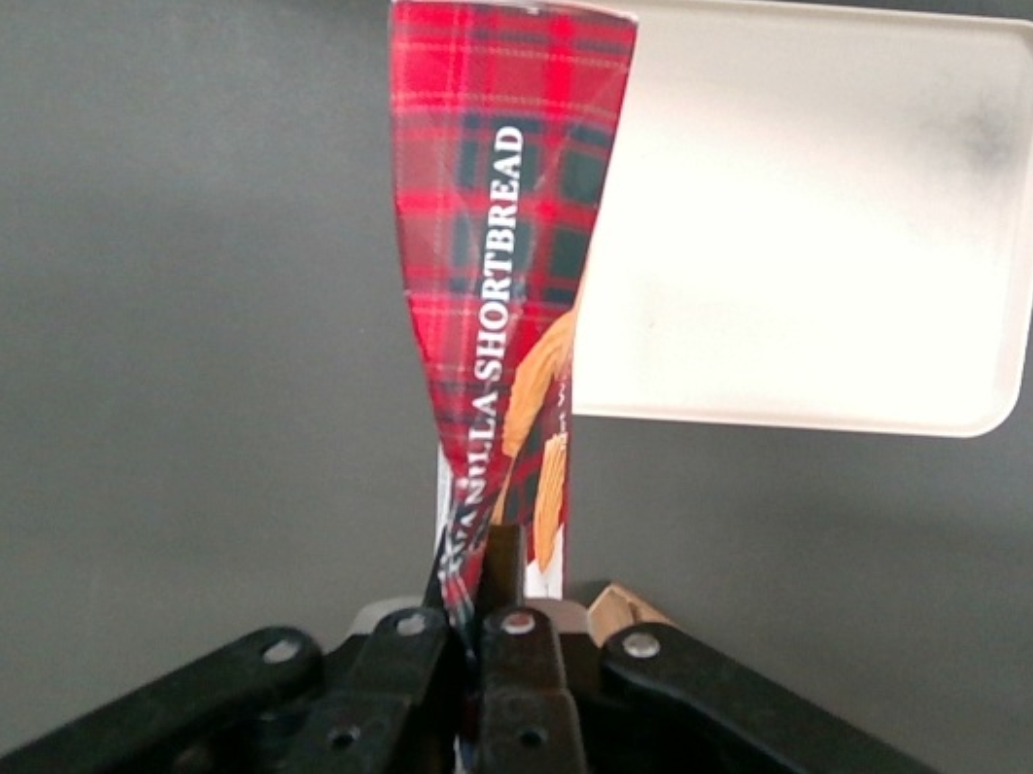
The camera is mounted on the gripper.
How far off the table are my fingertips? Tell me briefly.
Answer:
The drop is 13.1 inches.
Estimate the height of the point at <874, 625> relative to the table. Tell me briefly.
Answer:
It's 0.0 inches up.
